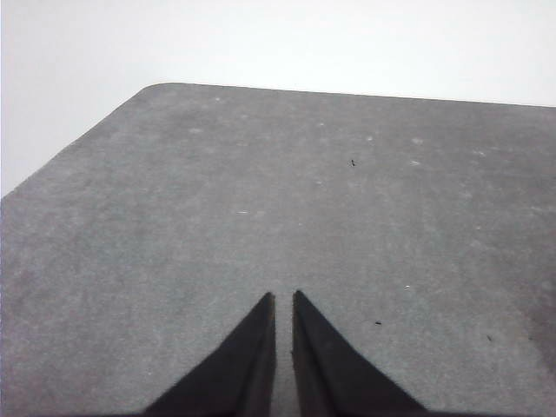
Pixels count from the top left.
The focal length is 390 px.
Check: pixel column 365, row 49 nearer than 100 centimeters to camera?
(a) Yes (b) No
-> (a) Yes
Check whether pixel column 167, row 215 lies at a greater depth than pixel column 191, row 364.
(a) Yes (b) No
-> (a) Yes
Depth ordering question: pixel column 426, row 261 in front of pixel column 430, row 181 relative to the camera?
(a) Yes (b) No
-> (a) Yes
I'd like the distance from the camera to pixel column 290, row 275.
(a) 49.0 centimeters (b) 30.5 centimeters (c) 127.2 centimeters (d) 79.0 centimeters
-> (b) 30.5 centimeters
how far away is pixel column 221, row 19 from the camera in this shot
(a) 32.4 centimeters (b) 266.4 centimeters (c) 65.4 centimeters (d) 131.9 centimeters
-> (c) 65.4 centimeters
How far do you reckon pixel column 430, row 181 is from pixel column 221, row 19?
(a) 94.9 centimeters (b) 44.1 centimeters (c) 203.8 centimeters
-> (b) 44.1 centimeters
